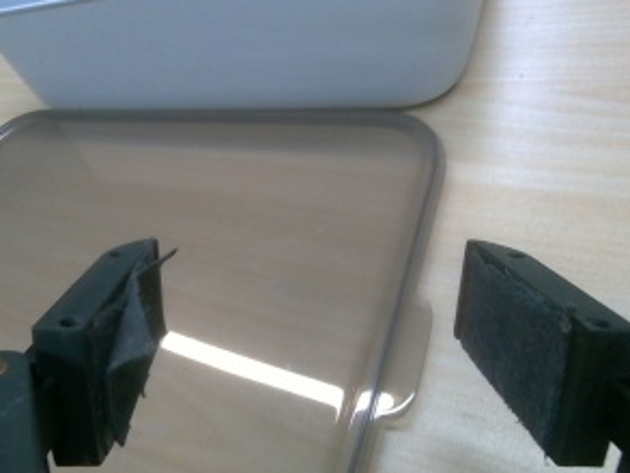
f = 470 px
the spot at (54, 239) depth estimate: 9.3 inches.
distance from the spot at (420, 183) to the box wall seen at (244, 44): 4.5 inches.
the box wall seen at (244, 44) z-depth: 9.3 inches.
